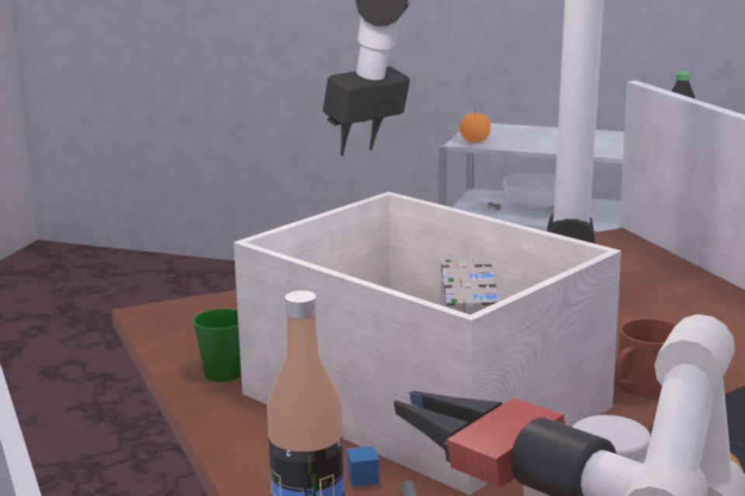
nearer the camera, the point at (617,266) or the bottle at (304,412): the bottle at (304,412)
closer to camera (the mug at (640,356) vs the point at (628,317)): the mug at (640,356)
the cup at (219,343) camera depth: 5.5 feet
